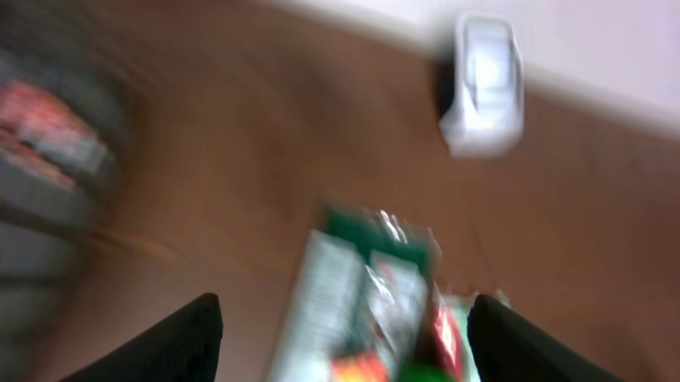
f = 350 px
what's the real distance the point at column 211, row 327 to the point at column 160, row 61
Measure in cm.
39 centimetres

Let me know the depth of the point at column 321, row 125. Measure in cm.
42 centimetres

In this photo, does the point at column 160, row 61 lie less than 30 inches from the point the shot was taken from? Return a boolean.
True

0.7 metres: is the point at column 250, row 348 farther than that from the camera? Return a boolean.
False

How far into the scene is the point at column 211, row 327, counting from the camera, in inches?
4 inches

